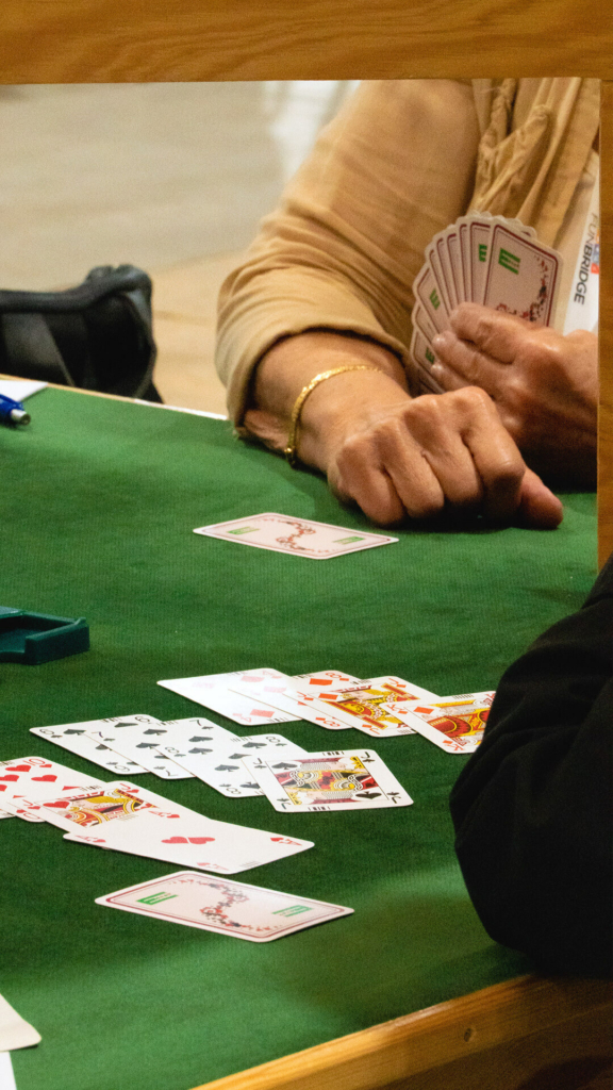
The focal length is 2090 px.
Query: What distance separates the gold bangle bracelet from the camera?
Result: 108.6 cm from the camera.
